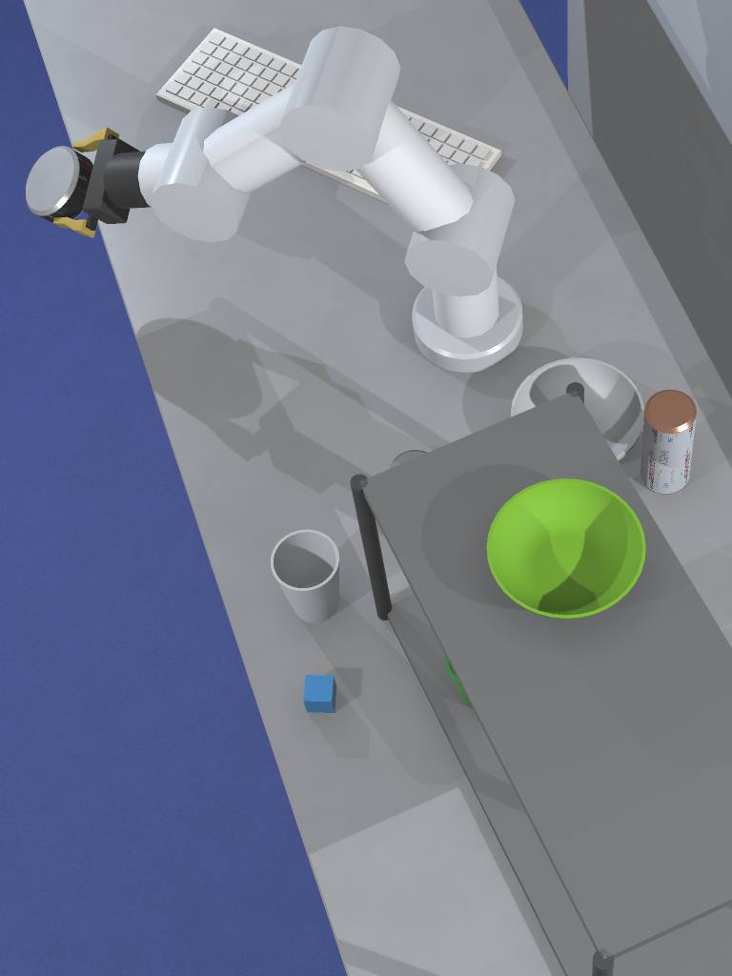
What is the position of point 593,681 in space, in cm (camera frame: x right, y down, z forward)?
(19.7, 16.8, 158.3)

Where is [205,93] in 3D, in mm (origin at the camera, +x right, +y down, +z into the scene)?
(-204, -500, 2319)

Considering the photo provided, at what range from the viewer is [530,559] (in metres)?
1.643

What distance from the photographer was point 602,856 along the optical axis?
1.505 meters

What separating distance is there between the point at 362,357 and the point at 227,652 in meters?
0.879

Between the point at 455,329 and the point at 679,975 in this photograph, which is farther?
the point at 455,329

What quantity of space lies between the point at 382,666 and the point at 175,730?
0.959 meters

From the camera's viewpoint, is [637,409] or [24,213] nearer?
[637,409]

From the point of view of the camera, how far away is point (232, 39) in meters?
2.360

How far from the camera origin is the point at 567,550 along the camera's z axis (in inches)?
64.75

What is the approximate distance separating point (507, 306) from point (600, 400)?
15.6 cm

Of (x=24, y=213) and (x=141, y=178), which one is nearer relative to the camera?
(x=141, y=178)

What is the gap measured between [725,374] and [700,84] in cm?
50.2

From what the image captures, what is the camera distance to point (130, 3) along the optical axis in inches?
95.84

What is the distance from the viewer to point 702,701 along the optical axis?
5.131 feet

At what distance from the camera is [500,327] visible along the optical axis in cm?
207.3

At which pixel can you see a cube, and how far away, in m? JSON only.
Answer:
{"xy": [319, 694], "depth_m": 1.874}

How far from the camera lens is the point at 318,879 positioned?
1.806 meters

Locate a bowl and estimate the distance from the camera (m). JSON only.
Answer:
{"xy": [566, 548], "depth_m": 1.646}
